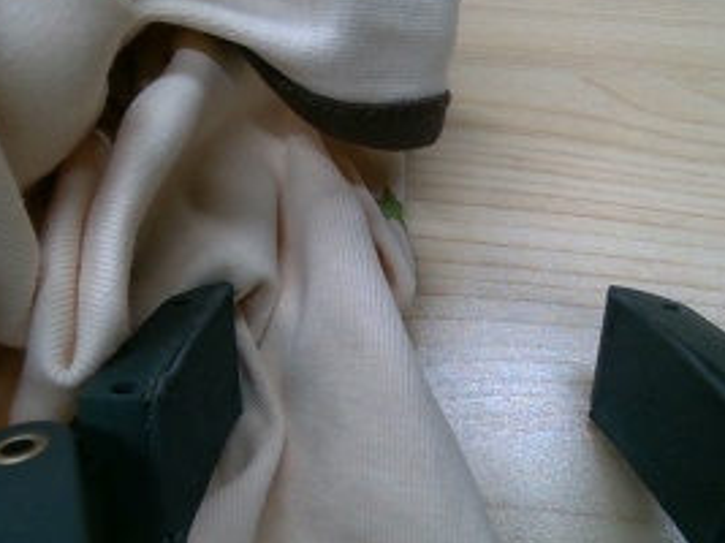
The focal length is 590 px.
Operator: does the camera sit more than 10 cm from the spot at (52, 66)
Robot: no
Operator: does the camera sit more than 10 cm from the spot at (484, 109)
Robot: yes
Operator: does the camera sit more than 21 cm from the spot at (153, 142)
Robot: no
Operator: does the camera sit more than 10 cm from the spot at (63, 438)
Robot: no
